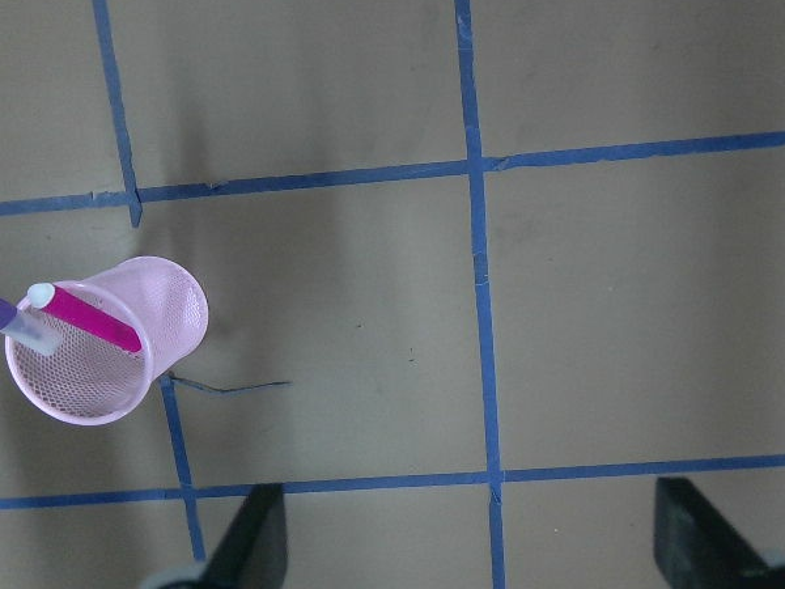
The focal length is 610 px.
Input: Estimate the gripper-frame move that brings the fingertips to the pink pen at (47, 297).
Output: left 21.8 cm, up 2.6 cm, forward 17.7 cm
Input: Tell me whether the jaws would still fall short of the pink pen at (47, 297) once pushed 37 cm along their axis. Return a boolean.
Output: false
